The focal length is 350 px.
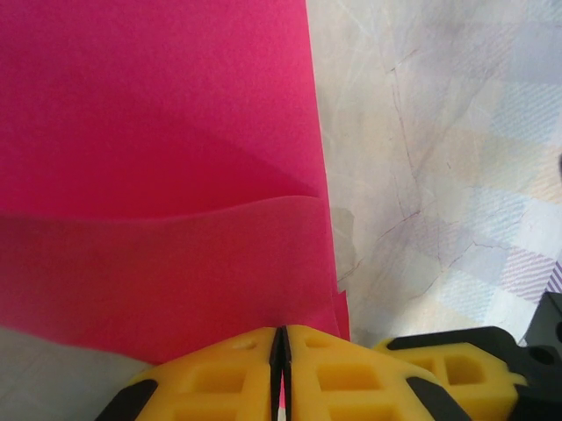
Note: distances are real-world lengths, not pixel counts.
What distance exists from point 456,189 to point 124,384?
0.141m

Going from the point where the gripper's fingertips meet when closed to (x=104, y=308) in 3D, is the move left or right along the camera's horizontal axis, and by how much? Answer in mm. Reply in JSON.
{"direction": "left", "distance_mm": 30}

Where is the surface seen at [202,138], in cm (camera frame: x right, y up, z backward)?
(-1.3, 1.3, -6.1)

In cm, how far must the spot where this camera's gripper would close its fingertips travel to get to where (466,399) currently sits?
5.4

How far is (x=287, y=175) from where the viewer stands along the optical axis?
0.252 feet

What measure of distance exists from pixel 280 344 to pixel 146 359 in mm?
31

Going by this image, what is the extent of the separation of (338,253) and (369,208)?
1.7 cm

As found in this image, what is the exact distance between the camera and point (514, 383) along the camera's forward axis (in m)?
0.094

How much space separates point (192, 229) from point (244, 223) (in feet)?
0.039

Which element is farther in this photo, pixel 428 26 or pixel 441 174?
pixel 441 174

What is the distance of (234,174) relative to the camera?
67 millimetres

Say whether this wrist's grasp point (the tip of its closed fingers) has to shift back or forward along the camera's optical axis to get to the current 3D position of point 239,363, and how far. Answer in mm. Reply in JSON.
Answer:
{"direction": "back", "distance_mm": 24}

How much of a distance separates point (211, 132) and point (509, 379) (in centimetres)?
10.4

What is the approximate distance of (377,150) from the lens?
3.86 inches

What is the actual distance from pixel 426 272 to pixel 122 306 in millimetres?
135

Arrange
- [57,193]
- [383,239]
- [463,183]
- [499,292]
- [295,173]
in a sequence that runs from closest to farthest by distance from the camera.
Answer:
[57,193]
[295,173]
[383,239]
[463,183]
[499,292]

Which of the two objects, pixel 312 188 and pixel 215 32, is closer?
pixel 215 32

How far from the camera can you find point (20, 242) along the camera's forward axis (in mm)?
48

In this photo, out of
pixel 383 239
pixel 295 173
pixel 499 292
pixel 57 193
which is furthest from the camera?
pixel 499 292

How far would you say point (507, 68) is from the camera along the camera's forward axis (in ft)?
0.468

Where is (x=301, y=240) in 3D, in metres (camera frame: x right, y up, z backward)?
(0.006, -0.007, -0.086)

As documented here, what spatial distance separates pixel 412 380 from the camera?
6.2 cm

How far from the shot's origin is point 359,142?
91mm

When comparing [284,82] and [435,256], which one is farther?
[435,256]

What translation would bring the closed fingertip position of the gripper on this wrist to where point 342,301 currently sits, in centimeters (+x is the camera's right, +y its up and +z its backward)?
(2.0, 0.7, -1.7)

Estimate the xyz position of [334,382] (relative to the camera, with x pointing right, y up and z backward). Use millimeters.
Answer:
(12, -35, -71)

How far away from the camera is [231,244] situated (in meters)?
0.073
